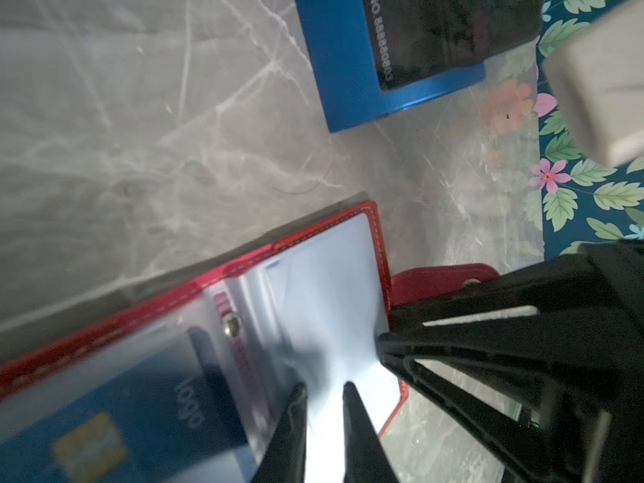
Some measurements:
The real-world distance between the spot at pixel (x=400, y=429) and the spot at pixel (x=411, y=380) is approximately 5.7 cm.
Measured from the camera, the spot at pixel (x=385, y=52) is 9.2 cm away.
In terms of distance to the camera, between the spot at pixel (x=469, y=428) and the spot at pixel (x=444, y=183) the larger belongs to the spot at pixel (x=444, y=183).
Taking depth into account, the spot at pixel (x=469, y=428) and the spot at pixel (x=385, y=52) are 13.3 cm apart.
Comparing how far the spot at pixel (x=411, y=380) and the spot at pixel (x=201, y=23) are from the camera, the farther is the spot at pixel (x=411, y=380).
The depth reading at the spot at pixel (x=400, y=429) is 15.1 cm.
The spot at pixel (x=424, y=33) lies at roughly 9.0 cm from the camera.
